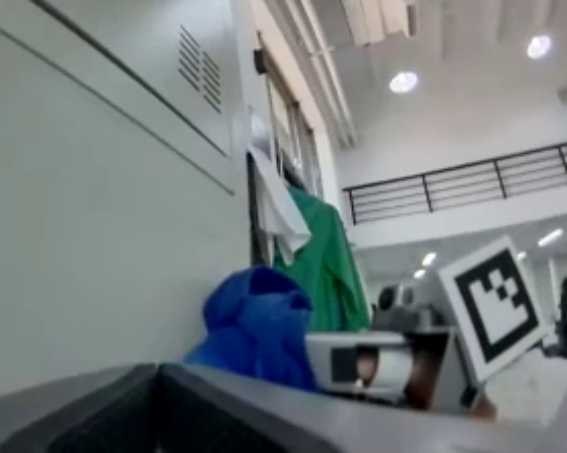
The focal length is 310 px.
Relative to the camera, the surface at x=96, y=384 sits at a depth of 79 millimeters.
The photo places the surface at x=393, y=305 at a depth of 230 millimeters.
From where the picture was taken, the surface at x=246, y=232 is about 280 millimeters away.
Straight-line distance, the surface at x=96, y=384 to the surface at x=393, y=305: 202 millimeters.
